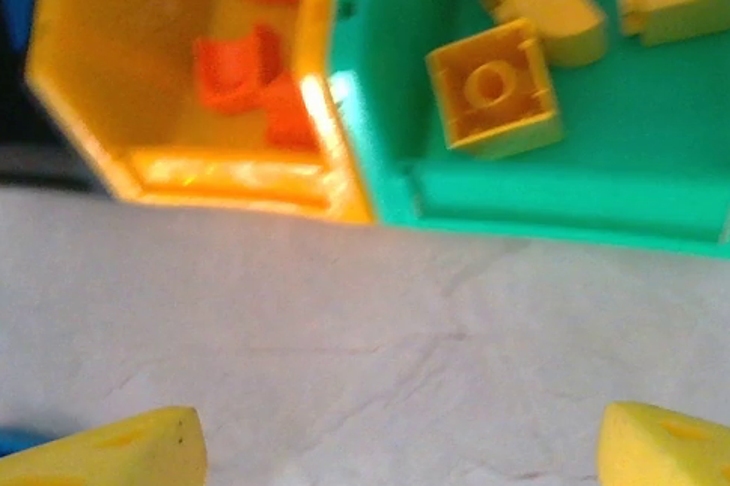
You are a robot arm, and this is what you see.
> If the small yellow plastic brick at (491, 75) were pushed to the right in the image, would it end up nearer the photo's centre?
no
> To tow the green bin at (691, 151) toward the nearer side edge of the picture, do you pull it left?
no
